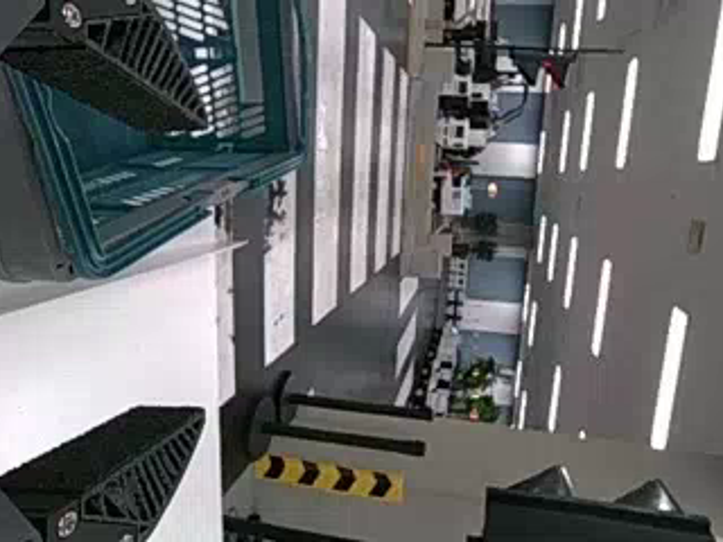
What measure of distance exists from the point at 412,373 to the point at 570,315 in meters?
2.975

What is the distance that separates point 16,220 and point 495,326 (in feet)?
43.373

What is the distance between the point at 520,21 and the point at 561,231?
636.5cm

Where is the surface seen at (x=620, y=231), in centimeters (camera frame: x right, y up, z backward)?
(306.6, 46.8, -560.6)

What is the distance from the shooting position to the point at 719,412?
3.024 meters

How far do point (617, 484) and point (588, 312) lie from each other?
4.681 meters

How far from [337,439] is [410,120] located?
494.1 centimetres

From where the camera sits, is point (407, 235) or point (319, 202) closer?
point (319, 202)

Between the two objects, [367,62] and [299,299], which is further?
[367,62]

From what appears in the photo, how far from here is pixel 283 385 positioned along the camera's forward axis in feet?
9.493

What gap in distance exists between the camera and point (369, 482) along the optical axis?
245.2 centimetres

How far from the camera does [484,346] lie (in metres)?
12.904

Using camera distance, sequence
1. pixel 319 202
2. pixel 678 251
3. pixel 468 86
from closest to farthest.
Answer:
pixel 319 202
pixel 678 251
pixel 468 86

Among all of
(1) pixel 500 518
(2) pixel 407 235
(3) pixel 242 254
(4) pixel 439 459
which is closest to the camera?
(1) pixel 500 518

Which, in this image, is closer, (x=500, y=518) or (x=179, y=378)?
(x=179, y=378)

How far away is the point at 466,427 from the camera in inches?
120.84

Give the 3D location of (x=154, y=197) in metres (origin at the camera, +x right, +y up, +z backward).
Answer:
(-0.135, 0.048, -0.330)

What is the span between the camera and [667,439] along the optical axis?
12.288 feet

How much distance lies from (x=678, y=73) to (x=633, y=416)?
3.202 meters

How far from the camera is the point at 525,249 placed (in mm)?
12308

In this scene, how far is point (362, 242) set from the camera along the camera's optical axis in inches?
175.69

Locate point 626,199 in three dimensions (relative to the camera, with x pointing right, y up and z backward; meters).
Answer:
(3.061, 0.821, -5.446)

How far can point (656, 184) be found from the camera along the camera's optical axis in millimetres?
4512
